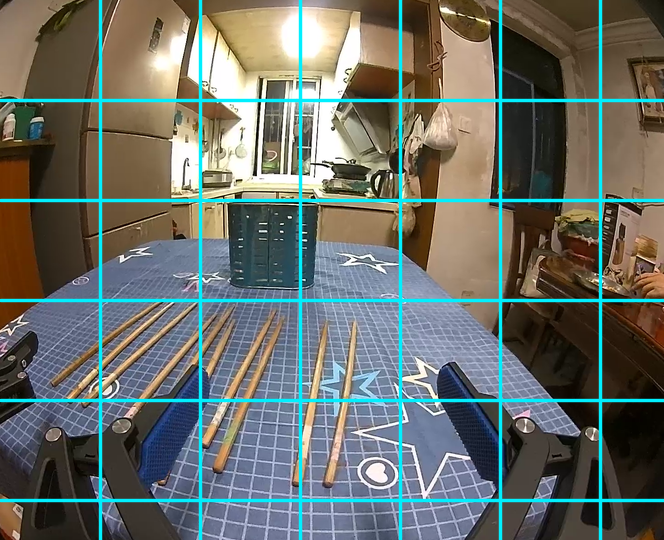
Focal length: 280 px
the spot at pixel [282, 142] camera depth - 11 ft
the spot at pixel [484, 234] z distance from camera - 5 ft
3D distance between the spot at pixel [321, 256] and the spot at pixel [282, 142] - 10 ft
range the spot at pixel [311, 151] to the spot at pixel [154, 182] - 9 ft
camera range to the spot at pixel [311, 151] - 11 ft
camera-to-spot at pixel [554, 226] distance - 5 ft
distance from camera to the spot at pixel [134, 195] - 3 ft
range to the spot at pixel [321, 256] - 2 ft
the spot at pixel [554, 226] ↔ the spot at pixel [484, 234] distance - 2 ft
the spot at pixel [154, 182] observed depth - 3 ft
